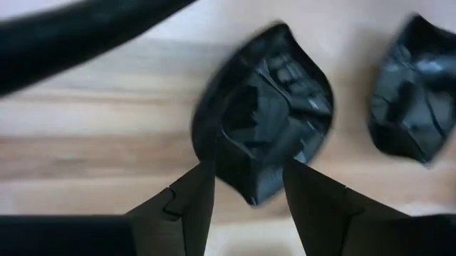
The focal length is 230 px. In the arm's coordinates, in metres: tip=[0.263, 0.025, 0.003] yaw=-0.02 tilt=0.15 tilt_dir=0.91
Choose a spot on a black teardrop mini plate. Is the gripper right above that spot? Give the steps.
Black teardrop mini plate: at (263, 116)
Where the gripper would land: (242, 150)
Offset right in the picture ≈ 0.014 m
Offset up in the picture ≈ 0.020 m
Picture right, in the arm's axes = (cos(yaw), sin(yaw)) = (cos(-0.02), sin(-0.02)) = (1.000, -0.020)
Picture up, in the arm's axes = (-sin(yaw), cos(yaw)) = (0.020, 1.000)
Move = offset right * picture right + offset up * picture up = 0.014 * (1.000, -0.020) + 0.020 * (0.020, 1.000) = (0.014, 0.020) m
Goal = tip + move = (0.263, 0.025) + (0.014, 0.020) = (0.277, 0.045) m
Length of the move = sqrt(0.014^2 + 0.020^2) = 0.024 m
Lined up (within 0.02 m)? 0.024 >= 0.02, so no
